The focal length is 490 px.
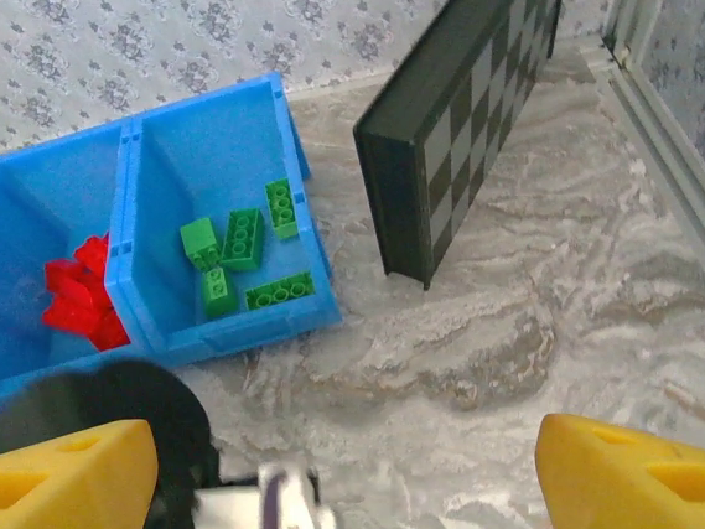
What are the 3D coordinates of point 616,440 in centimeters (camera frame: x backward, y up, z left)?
(-8.0, -2.9, -4.3)

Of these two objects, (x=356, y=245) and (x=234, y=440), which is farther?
(x=356, y=245)

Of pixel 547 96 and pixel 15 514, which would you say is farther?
pixel 547 96

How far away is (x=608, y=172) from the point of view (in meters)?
0.471

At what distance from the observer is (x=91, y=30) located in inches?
22.25

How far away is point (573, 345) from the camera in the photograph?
1.270 ft

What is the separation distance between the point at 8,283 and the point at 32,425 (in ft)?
1.178

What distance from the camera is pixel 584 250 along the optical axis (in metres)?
0.430

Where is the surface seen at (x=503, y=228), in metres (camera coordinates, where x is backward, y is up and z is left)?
(-0.457, 0.034, -0.142)

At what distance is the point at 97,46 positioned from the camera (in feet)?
1.908

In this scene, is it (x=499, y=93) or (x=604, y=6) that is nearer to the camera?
(x=499, y=93)

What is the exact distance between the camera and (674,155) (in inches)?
18.91

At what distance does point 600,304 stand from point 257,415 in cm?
29.8

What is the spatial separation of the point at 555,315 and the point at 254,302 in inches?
10.22

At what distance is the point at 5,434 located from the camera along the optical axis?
0.515 ft

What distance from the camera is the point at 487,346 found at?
0.398 m

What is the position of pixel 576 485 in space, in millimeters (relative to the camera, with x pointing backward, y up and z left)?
(-81, -36, -37)

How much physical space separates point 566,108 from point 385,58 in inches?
9.22

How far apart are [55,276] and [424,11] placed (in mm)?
510

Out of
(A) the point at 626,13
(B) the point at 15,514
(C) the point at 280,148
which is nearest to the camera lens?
(B) the point at 15,514

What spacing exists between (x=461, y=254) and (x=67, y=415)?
1.176 feet

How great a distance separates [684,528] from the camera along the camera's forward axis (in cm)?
5.7

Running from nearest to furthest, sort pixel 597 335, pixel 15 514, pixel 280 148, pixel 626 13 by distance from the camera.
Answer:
1. pixel 15 514
2. pixel 597 335
3. pixel 280 148
4. pixel 626 13
